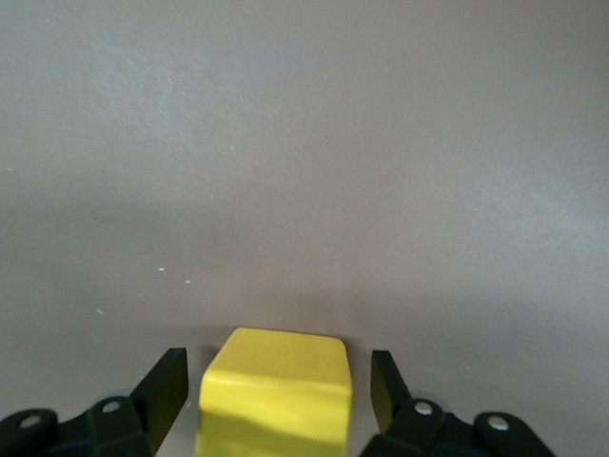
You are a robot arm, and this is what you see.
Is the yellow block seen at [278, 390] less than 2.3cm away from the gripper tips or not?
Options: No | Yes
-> No
